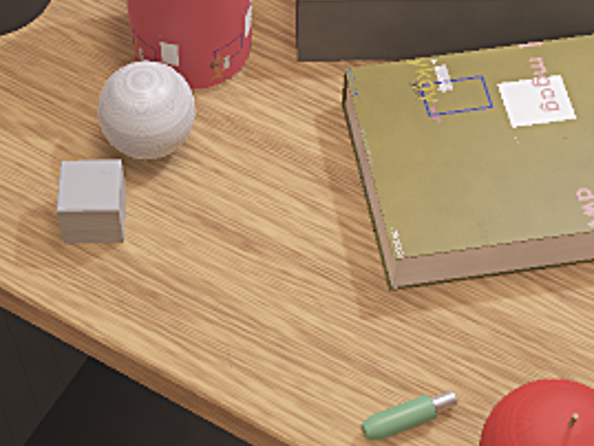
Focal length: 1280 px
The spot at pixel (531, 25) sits 0.776m from the camera.
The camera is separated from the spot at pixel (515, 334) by 0.696m.
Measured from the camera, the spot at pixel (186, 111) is 0.725m away.
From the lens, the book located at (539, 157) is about 0.719m away.
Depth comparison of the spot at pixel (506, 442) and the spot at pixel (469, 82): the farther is the spot at pixel (469, 82).
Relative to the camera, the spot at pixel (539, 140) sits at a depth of 0.726m.
